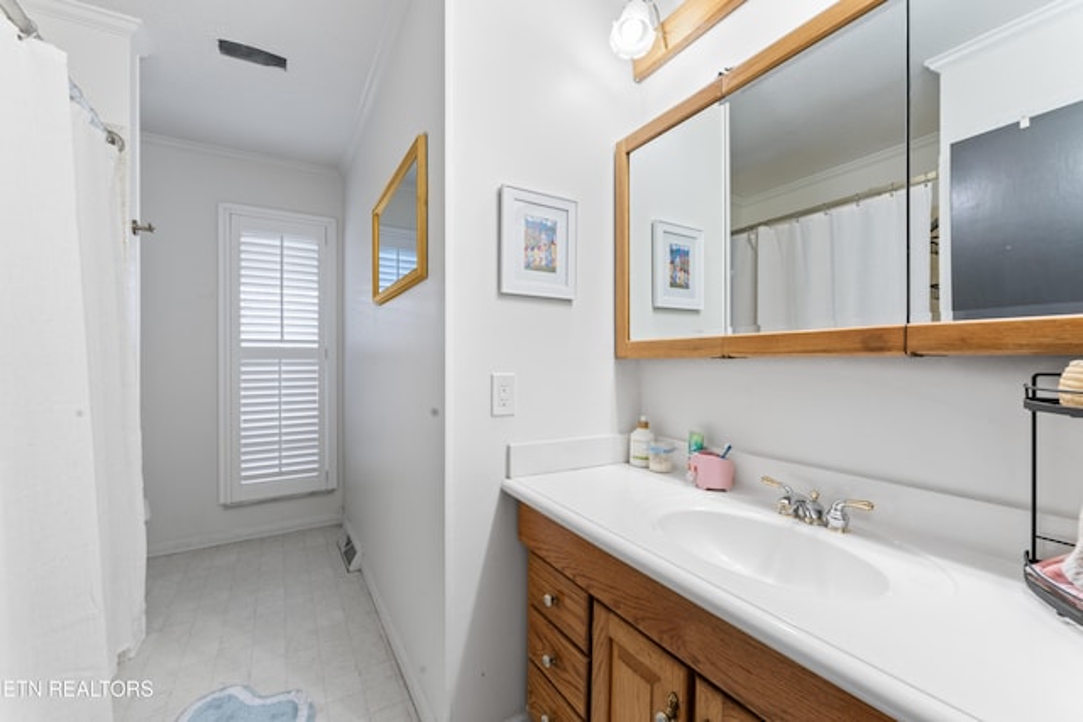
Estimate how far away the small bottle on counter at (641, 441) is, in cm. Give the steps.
Edge pixels: (645, 415), (635, 466)
True size: about 16.9 cm
Size in the image = sqrt((645 - 635)^2 + (466 - 415)^2) = 52 px
Focal length: about 450 px
Depth = focal length * true size / size in the image = 450 * 16.9 / 52 = 146.2 cm
